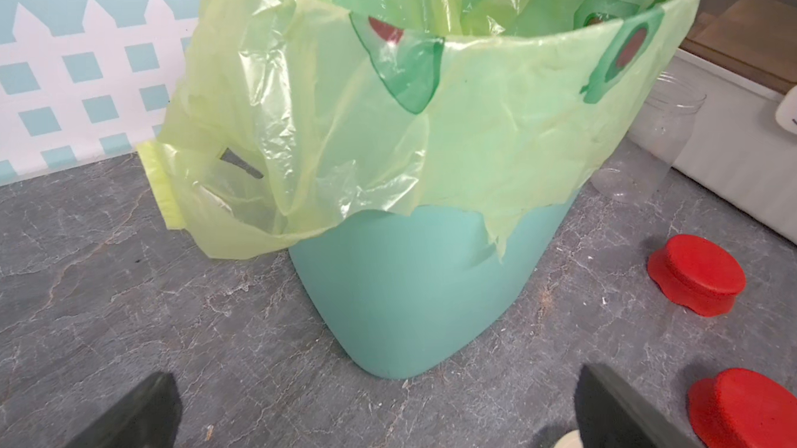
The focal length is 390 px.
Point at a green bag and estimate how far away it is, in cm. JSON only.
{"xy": [429, 53], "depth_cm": 11.5}
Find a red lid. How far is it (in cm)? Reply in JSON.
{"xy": [762, 435], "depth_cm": 25.9}
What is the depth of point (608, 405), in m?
0.081
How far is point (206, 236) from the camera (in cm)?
18.5
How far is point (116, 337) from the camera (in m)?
0.312
